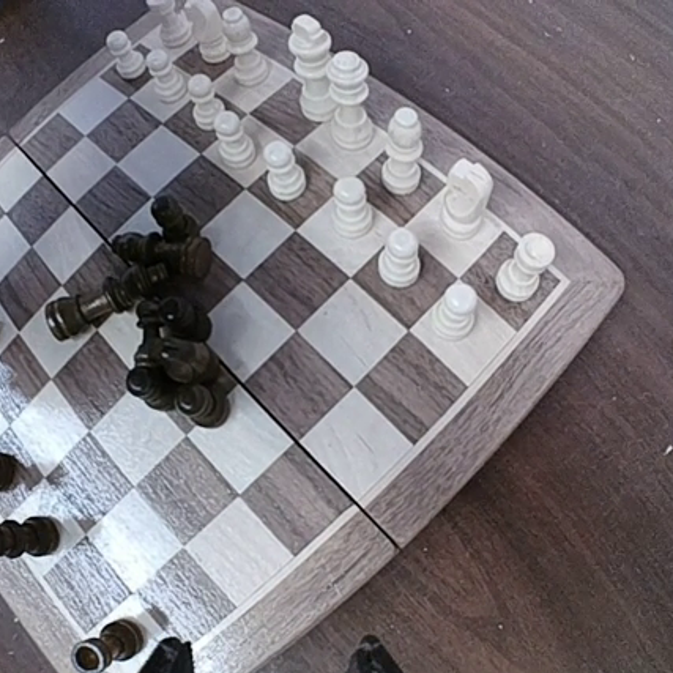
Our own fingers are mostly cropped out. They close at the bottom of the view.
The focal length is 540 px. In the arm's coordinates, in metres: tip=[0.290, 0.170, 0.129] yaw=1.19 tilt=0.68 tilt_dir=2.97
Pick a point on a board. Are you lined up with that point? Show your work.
Board: at (536, 338)
Where the gripper would land if lowered vertically: (313, 589)
Error right in the picture ≈ 0.089 m
Error up in the picture ≈ 0.087 m
Picture right, in the arm's axes = (cos(yaw), sin(yaw)) = (cos(1.19), sin(1.19)) = (0.372, 0.928)
Picture up, in the arm's axes = (-sin(yaw), cos(yaw)) = (-0.928, 0.372)
Move = error right · picture right + error up · picture up = 0.089 · (0.372, 0.928) + 0.087 · (-0.928, 0.372) = (-0.048, 0.115) m
New position = tip + move = (0.290, 0.170) + (-0.048, 0.115) = (0.242, 0.285) m
Length of the move = √((-0.048)² + 0.115²) = 0.125 m
Lined up (within 0.02 m)? 0.125 ≥ 0.02, so no
